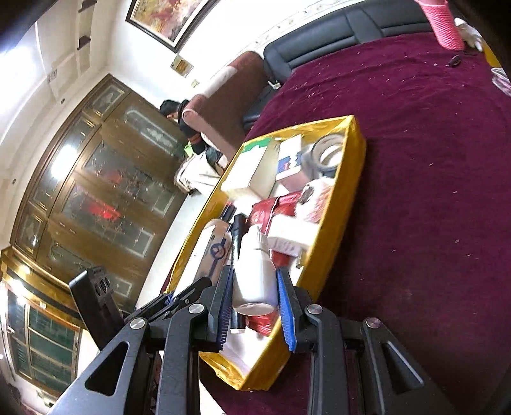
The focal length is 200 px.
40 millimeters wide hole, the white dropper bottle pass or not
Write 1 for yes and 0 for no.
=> 1
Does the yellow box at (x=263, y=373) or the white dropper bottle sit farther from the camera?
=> The yellow box.
